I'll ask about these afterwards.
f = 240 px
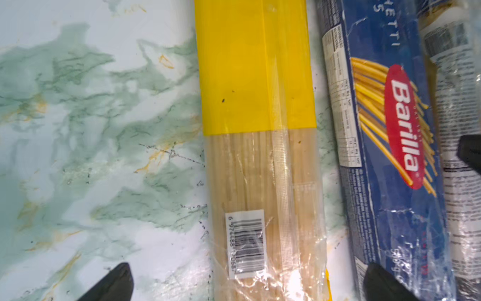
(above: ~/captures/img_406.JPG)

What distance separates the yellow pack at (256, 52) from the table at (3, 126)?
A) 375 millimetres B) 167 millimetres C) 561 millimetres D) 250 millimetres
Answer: B) 167 millimetres
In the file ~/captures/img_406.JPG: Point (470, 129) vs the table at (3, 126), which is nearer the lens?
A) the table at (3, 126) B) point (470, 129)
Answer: A) the table at (3, 126)
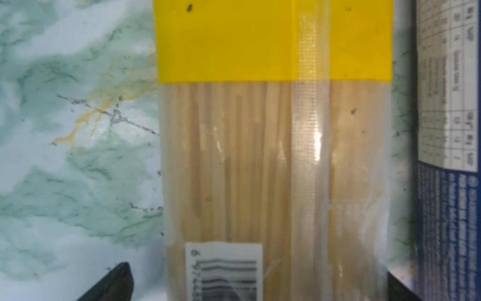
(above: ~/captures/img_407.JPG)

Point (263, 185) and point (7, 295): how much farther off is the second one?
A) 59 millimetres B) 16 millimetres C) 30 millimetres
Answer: C) 30 millimetres
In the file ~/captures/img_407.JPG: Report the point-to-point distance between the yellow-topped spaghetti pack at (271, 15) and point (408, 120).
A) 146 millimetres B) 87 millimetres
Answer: B) 87 millimetres
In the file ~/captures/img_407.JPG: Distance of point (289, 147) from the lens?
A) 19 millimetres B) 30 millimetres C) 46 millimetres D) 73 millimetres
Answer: D) 73 millimetres
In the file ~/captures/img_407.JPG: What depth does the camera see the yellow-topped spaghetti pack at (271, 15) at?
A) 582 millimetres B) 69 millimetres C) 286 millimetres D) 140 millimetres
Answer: B) 69 millimetres
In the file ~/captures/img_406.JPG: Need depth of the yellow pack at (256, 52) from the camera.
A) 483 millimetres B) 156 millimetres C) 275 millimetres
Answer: B) 156 millimetres
